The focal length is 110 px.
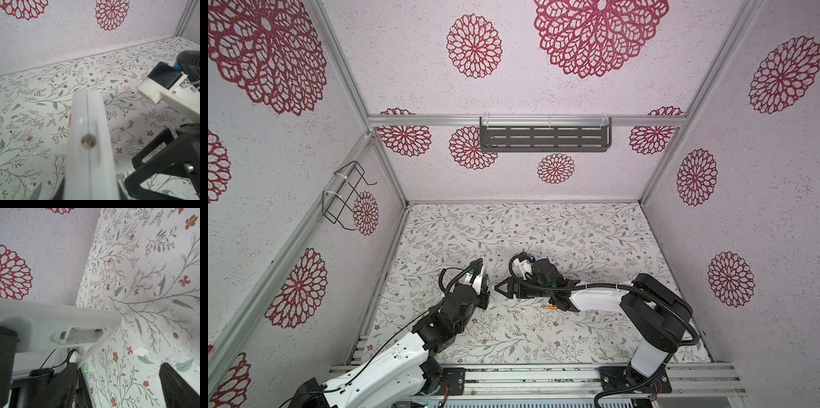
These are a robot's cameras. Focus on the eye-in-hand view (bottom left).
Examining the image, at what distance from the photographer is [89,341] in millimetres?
144

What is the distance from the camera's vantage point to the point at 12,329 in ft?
0.32

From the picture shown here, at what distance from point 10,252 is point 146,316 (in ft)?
1.72

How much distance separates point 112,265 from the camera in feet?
0.97

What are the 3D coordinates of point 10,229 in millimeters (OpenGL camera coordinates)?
(-302, 253, -438)

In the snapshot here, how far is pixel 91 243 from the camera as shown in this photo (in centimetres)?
54.1

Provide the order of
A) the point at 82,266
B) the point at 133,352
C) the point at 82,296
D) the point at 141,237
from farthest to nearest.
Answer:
the point at 82,266 > the point at 82,296 > the point at 141,237 > the point at 133,352

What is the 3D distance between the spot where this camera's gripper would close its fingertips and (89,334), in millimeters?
60

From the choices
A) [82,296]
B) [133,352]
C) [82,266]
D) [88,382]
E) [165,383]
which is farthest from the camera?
[82,266]

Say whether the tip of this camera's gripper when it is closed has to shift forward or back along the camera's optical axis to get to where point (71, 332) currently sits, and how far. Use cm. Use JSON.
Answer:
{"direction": "forward", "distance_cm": 3.9}

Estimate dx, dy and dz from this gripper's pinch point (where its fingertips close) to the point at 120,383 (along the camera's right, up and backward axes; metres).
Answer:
(0.025, -0.085, -0.117)

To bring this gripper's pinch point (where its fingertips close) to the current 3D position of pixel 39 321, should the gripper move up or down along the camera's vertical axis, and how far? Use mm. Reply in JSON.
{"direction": "up", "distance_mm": 38}

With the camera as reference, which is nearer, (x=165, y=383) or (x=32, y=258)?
(x=165, y=383)

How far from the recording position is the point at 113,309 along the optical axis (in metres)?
0.26

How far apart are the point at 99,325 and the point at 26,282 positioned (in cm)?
49.2

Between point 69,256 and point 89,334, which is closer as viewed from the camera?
point 89,334

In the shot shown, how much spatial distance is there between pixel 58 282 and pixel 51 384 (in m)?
0.53

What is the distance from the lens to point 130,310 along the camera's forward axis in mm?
214

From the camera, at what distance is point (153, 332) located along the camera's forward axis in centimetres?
16.3

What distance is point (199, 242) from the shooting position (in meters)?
0.12

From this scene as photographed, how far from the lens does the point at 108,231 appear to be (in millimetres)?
351

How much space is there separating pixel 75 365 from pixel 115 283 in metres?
0.21

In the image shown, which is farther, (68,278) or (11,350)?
(68,278)

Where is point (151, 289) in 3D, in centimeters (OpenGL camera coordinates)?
(8.7, 3.0, -17.7)

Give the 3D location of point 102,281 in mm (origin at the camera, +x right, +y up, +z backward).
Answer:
(9, 75, -339)

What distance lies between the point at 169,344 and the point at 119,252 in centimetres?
23.4

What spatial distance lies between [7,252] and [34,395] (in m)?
0.44
